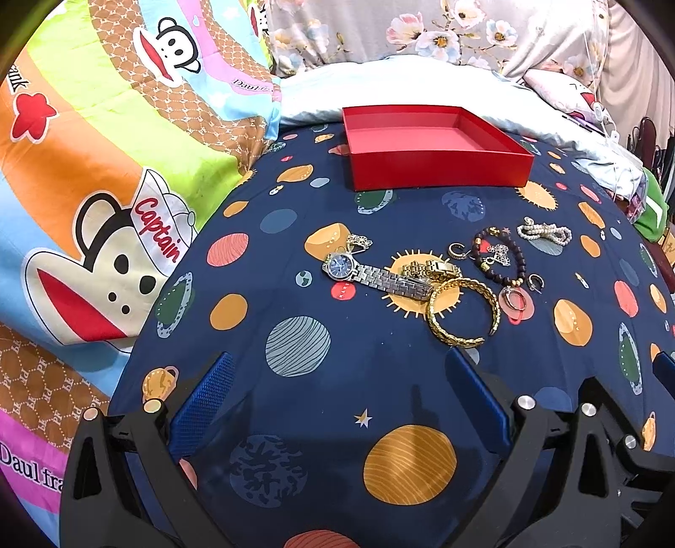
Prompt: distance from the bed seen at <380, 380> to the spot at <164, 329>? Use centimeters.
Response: 18.9

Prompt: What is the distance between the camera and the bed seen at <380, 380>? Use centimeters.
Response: 15.4

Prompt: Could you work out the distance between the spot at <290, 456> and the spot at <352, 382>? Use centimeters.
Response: 6.2

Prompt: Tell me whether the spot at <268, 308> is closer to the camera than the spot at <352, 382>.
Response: no

